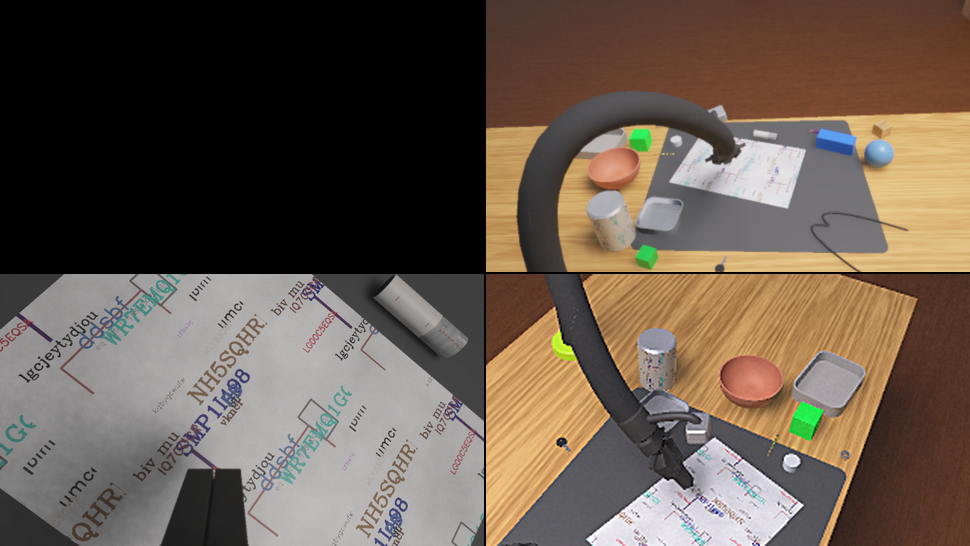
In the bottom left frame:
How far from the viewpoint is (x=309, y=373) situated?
17.7cm

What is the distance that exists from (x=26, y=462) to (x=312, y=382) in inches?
6.40

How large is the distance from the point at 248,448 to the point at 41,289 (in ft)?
0.474

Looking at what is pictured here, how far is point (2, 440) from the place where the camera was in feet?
0.454

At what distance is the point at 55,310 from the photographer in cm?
15.3

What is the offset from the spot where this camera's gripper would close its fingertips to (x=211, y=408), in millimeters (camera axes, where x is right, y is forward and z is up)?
(-7, 54, 31)

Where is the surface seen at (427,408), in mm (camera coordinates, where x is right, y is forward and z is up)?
(127, 190, 1)

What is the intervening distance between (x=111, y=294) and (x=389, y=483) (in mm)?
203

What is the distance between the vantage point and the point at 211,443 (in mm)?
158

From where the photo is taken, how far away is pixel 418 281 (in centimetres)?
20.6

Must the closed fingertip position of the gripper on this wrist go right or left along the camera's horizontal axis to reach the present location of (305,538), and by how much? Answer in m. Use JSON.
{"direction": "right", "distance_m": 0.047}

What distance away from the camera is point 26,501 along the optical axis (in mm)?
136

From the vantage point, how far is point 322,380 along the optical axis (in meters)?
0.178

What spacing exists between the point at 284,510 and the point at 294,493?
1.1 centimetres

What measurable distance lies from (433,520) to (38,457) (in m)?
0.233

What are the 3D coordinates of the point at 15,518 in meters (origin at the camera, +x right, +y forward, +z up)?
(-0.109, 0.135, -0.053)

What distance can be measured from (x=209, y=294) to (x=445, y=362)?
17.2 cm

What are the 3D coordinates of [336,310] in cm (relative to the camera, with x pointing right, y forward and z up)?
(6.3, 18.8, 6.7)

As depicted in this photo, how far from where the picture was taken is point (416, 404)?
189mm

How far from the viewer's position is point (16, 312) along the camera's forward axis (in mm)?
149

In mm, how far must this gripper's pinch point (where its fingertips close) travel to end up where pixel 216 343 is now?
92
